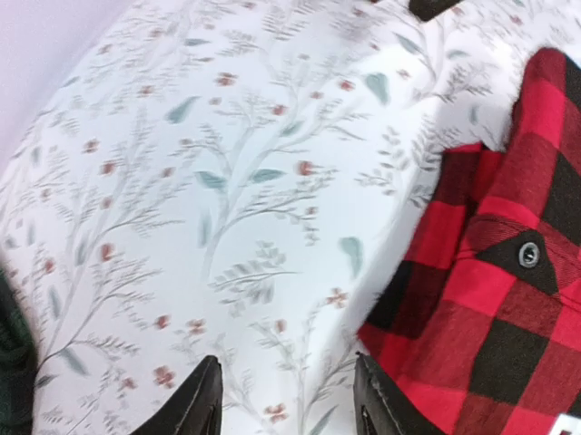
Query: Distance of the spot at pixel (444, 314) from the lens?
[a] 2.8 inches
[b] 7.9 inches
[c] 1.6 inches
[d] 4.7 inches
Result: [d] 4.7 inches
Query: Distance of the spot at pixel (451, 205) from the lens?
[a] 4.2 inches
[b] 6.4 inches
[c] 2.7 inches
[d] 1.8 inches
Result: [b] 6.4 inches
Query: Distance of the spot at pixel (396, 268) from the lens?
[a] 11.7 inches
[b] 3.9 inches
[c] 6.7 inches
Result: [c] 6.7 inches
Query: Distance of the spot at pixel (538, 304) from the lens?
[a] 6.6 inches
[b] 2.9 inches
[c] 10.0 inches
[d] 4.4 inches
Result: [d] 4.4 inches
Query: Distance of the spot at pixel (453, 25) from the lens?
[a] 18.3 inches
[b] 4.5 inches
[c] 9.1 inches
[d] 2.2 inches
Result: [c] 9.1 inches
Query: Distance of the spot at pixel (182, 171) from the lens?
[a] 8.7 inches
[b] 0.8 inches
[c] 1.8 inches
[d] 4.0 inches
Result: [a] 8.7 inches
